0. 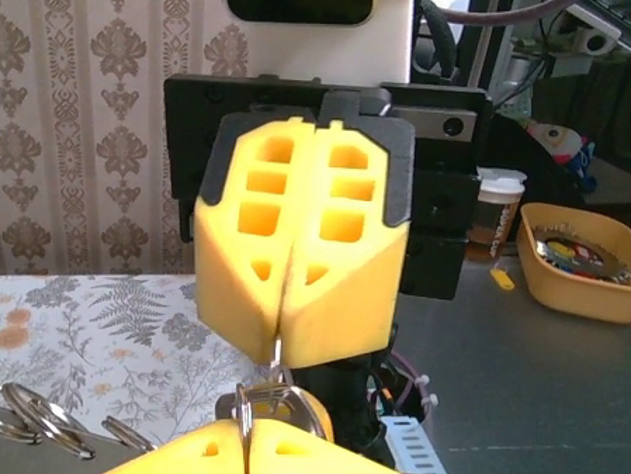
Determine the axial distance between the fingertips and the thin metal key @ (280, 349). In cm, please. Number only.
2.4
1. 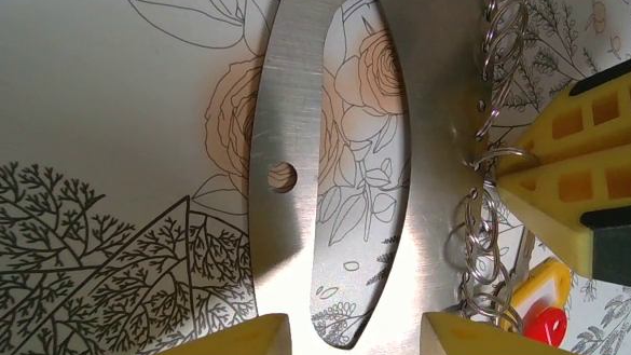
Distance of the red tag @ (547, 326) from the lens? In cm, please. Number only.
17.3
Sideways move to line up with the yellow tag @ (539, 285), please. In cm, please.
7.7 to the right
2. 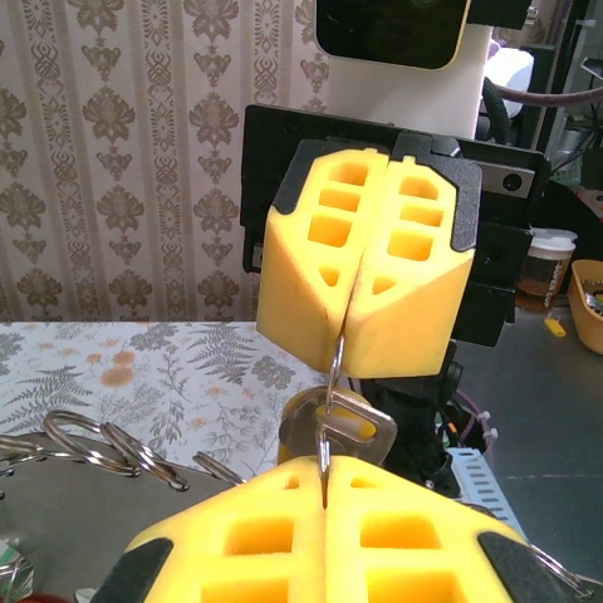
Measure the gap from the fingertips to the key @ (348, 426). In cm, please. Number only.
2.0
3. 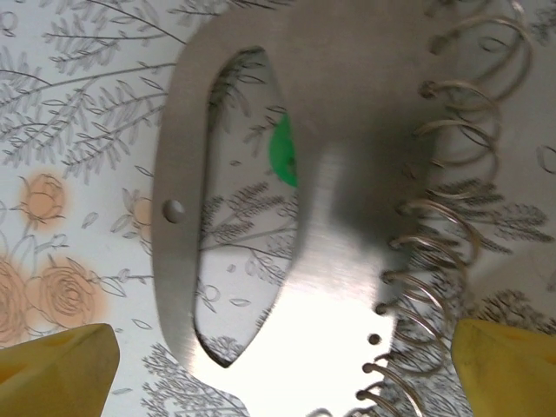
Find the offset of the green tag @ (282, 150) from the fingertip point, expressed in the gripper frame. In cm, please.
0.0 to the left, 4.4 up, 2.9 forward
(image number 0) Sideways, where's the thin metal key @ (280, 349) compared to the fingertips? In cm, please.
0.7 to the right
